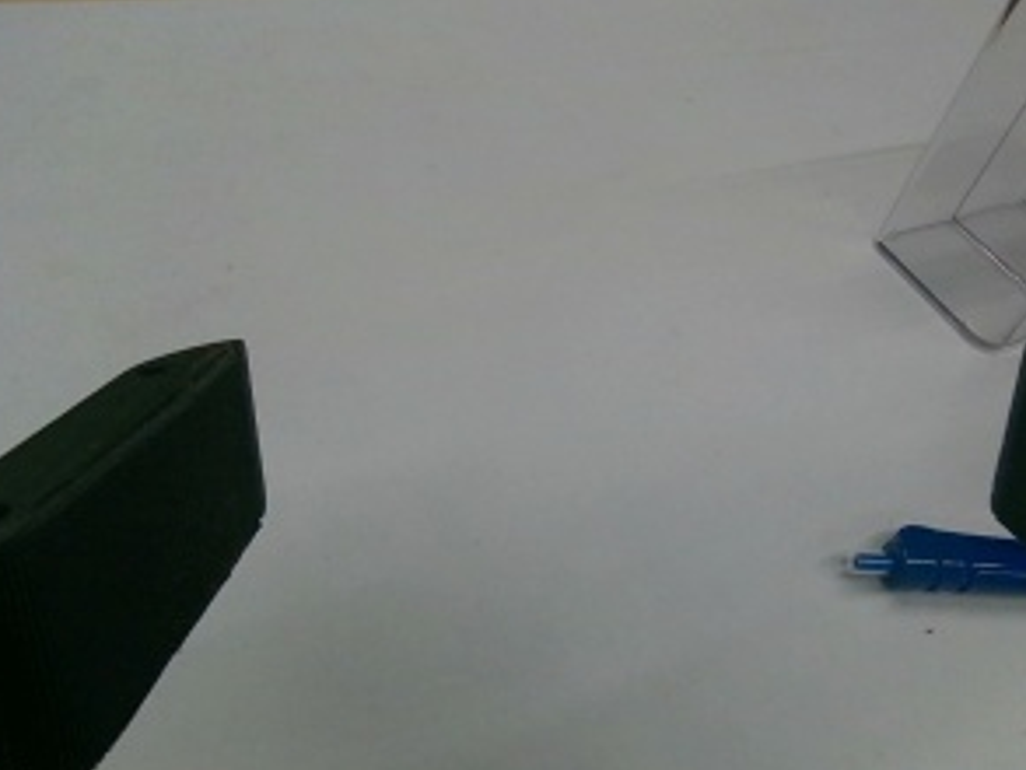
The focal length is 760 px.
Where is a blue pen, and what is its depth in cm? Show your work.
Location: (929, 561)
Edges: (957, 589), (959, 533)
Span in pixels = √((959 − 957)² + (589 − 533)²) = 56 px
Physical span ≈ 1.4 cm
Depth = focal length × physical span ÷ span in pixels = 760 × 1.4 ÷ 56 = 19.0 cm
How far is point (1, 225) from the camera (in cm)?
22.1
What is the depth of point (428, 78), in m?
0.306
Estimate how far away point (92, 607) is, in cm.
6.3
